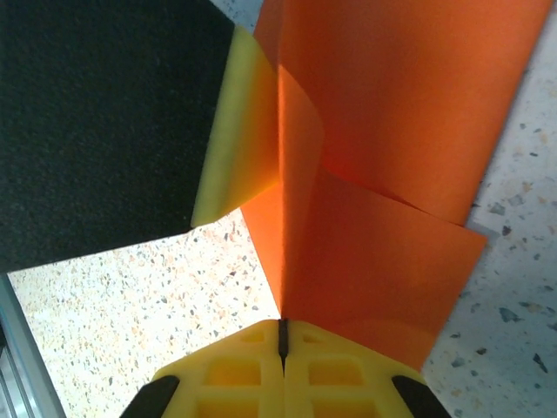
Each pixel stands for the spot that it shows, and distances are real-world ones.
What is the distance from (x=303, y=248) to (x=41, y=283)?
0.792ft

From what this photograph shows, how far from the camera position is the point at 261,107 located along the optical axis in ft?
0.214

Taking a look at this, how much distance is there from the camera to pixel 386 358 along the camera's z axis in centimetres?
6.8

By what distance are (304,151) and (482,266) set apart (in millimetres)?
56

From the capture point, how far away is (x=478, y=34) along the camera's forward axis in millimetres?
86

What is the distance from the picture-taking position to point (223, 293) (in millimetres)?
143

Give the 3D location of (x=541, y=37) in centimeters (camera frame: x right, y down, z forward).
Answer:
(6.4, -4.3, 8.2)

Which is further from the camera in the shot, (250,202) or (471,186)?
(250,202)

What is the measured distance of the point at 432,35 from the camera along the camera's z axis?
92 millimetres

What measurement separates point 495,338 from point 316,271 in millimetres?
50

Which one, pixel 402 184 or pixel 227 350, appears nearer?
pixel 227 350

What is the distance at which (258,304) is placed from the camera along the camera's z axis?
132mm

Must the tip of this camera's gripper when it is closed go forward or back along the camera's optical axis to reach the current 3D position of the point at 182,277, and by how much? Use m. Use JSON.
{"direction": "forward", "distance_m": 0.065}

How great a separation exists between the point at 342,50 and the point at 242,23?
0.053 metres

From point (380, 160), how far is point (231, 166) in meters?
0.055

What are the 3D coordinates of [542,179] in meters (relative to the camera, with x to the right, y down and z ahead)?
(0.063, -0.008, 0.081)

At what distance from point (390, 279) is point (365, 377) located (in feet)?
0.138

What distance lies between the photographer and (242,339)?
0.077 metres

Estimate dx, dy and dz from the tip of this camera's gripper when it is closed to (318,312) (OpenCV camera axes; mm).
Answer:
(10, -4, 13)

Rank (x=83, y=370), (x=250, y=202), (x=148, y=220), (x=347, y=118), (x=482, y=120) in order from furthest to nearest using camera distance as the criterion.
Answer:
(x=83, y=370), (x=250, y=202), (x=347, y=118), (x=482, y=120), (x=148, y=220)

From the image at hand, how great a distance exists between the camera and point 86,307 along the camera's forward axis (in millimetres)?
212

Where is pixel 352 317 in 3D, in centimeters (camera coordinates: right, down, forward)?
(2.2, 3.2, 10.4)

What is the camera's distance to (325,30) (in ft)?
0.369

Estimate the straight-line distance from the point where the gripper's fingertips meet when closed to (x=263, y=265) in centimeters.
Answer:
4.1

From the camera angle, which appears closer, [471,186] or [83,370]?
[471,186]

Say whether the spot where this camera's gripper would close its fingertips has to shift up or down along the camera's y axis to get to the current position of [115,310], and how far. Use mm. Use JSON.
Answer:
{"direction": "down", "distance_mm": 21}

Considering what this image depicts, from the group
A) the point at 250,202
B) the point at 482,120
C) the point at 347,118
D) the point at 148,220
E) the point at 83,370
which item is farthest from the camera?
the point at 83,370
